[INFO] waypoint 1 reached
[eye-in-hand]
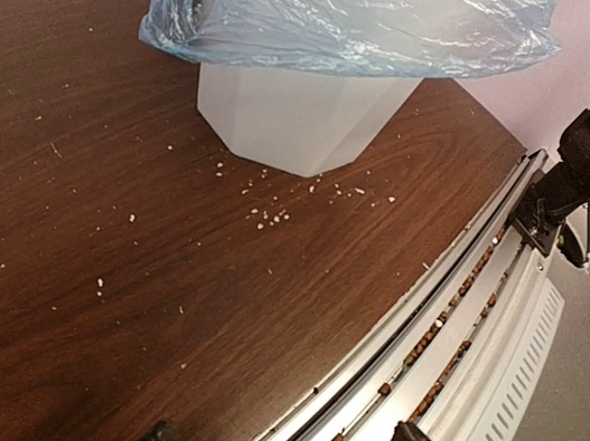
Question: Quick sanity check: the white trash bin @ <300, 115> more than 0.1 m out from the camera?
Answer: Yes

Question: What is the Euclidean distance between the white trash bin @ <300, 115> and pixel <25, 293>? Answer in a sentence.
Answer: Measured point to point, the white trash bin @ <300, 115> and pixel <25, 293> are 0.209 m apart.

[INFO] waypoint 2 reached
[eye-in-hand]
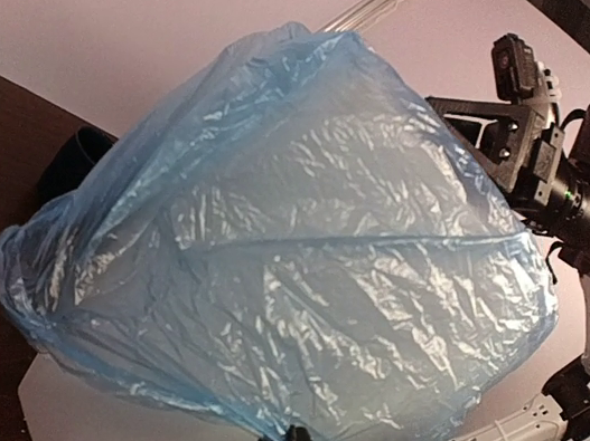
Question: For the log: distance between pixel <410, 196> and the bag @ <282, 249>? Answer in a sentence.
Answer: A string stretched from pixel <410, 196> to the bag @ <282, 249> would measure 0.040 m.

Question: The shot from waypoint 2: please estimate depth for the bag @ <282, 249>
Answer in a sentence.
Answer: Relative to the camera, the bag @ <282, 249> sits at a depth of 0.103 m.

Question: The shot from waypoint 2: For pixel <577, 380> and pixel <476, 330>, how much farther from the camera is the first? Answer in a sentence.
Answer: The depth of pixel <577, 380> exceeds that of pixel <476, 330> by 0.278 m.

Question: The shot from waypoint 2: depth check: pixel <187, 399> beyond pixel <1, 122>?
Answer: No

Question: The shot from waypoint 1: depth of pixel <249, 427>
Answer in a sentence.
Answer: The z-distance from the camera to pixel <249, 427> is 0.182 m.

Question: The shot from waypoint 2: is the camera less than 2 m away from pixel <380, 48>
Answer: Yes

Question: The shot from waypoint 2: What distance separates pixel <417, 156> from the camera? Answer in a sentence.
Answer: The z-distance from the camera to pixel <417, 156> is 0.107 m.

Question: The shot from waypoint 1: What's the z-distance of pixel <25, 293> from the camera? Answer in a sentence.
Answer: In camera coordinates, pixel <25, 293> has a depth of 0.176 m.

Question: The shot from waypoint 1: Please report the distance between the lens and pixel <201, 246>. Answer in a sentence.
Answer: Relative to the camera, pixel <201, 246> sits at a depth of 0.238 m.

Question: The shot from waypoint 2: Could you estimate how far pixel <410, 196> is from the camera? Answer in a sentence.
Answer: Pixel <410, 196> is at a depth of 0.106 m.

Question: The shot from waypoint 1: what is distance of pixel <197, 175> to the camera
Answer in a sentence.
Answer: The distance between the camera and pixel <197, 175> comes out to 0.271 m.

